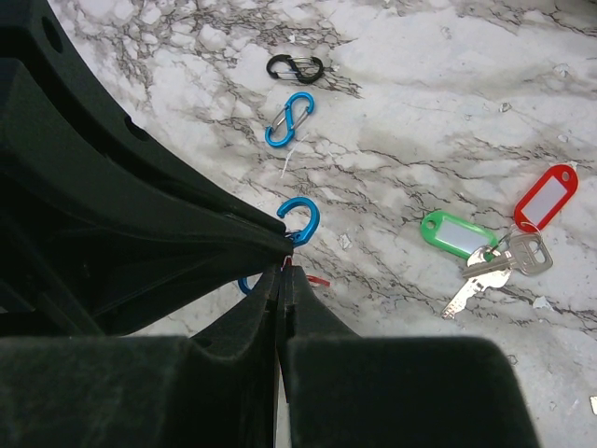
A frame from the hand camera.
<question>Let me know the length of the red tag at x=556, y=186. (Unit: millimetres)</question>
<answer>49</answer>
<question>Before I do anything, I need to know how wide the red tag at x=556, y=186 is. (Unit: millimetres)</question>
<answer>22</answer>
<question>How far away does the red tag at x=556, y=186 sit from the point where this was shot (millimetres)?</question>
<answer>223</answer>
